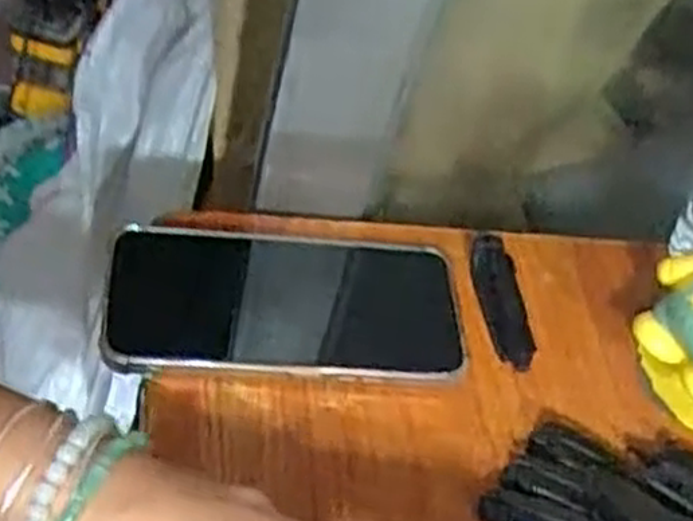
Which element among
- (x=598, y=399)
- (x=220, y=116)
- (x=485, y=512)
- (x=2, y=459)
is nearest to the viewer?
(x=2, y=459)

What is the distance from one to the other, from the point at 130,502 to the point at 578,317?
273mm

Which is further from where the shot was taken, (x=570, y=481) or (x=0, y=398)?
(x=570, y=481)

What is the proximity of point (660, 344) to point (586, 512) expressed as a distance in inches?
3.08

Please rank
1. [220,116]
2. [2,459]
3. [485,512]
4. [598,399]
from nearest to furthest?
[2,459] < [485,512] < [598,399] < [220,116]

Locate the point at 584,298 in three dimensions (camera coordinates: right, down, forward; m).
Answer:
(0.123, 0.020, 0.526)

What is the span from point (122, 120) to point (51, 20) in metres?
0.40

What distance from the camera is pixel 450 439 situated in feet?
1.48

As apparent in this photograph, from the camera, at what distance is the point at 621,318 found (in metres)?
0.53

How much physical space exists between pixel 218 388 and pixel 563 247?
20.8 centimetres

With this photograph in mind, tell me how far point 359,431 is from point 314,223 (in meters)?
0.12

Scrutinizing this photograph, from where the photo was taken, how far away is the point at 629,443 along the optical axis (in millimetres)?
464

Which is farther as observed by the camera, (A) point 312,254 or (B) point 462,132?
(B) point 462,132

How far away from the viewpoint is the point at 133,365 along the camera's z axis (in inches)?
16.91

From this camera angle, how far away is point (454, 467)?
43.8 cm

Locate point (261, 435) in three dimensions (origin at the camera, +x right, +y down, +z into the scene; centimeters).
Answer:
(-3.7, 7.6, 42.7)

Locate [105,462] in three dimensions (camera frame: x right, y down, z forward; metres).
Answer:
(-0.083, 0.069, 0.335)

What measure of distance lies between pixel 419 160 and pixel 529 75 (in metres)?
0.10

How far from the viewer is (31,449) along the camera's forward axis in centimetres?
34.5

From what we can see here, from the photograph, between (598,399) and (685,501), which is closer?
(685,501)

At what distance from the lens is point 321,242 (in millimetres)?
500

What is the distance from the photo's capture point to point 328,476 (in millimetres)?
424

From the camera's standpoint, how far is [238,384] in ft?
1.46
